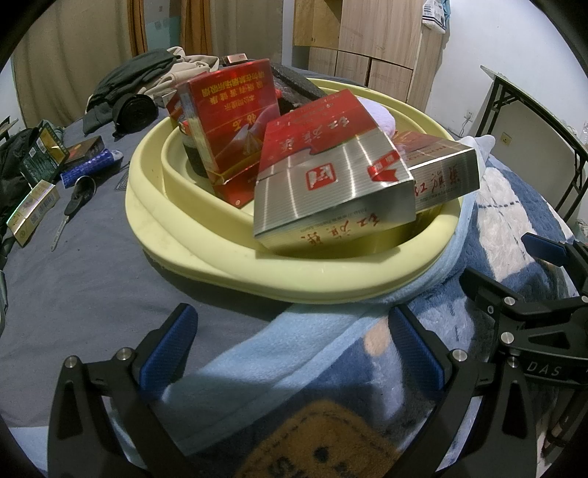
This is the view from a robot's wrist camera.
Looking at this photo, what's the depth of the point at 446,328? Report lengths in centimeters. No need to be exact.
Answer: 9 centimeters
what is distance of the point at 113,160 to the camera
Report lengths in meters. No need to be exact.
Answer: 0.16 meters
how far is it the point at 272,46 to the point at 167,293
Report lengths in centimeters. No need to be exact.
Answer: 192 centimeters
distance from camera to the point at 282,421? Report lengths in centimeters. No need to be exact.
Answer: 7 centimeters
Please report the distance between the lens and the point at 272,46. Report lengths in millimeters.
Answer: 1281 millimeters
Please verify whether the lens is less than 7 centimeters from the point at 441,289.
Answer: nope
